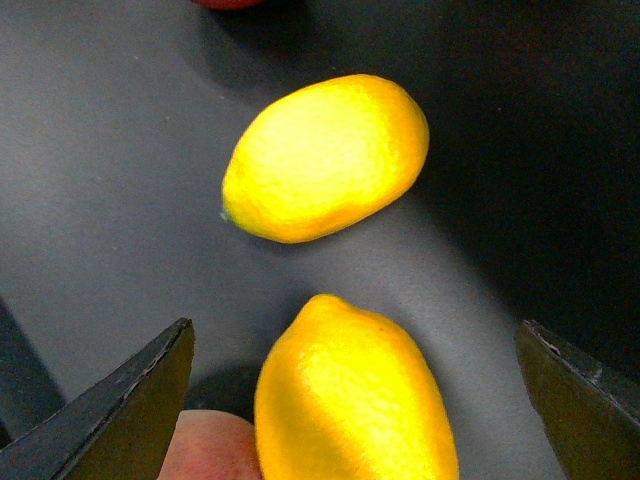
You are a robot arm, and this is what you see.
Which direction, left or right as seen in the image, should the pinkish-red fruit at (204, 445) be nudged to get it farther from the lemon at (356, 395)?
left
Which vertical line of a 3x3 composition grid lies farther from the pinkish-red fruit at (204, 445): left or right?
right
